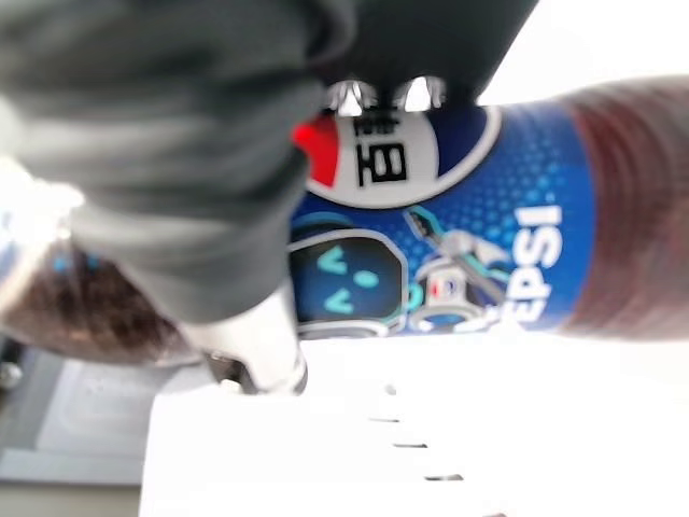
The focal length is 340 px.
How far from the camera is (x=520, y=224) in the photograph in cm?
7.1

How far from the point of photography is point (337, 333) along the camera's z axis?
3.10 inches

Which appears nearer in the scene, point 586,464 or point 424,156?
point 424,156

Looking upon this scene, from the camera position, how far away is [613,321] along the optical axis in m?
0.08

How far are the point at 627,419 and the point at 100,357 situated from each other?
0.23 metres

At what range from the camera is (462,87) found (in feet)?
0.24

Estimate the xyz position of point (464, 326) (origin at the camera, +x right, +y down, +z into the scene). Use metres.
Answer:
(0.032, 0.012, 0.080)

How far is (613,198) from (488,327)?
37mm

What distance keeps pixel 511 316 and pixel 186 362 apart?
0.259 feet

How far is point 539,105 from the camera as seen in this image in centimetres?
7.4

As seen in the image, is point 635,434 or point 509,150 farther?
point 635,434

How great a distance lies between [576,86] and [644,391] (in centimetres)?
16.7

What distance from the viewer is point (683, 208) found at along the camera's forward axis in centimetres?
6.8

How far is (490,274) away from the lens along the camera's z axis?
0.241ft

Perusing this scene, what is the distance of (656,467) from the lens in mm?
155

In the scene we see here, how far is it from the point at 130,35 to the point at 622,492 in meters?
0.24

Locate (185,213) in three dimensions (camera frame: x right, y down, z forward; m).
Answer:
(-0.021, -0.009, 0.049)

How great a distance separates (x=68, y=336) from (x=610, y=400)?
0.23 metres

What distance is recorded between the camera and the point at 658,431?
159mm

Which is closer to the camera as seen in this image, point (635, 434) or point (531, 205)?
point (531, 205)

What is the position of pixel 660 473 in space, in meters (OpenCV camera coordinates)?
(0.154, 0.092, 0.154)
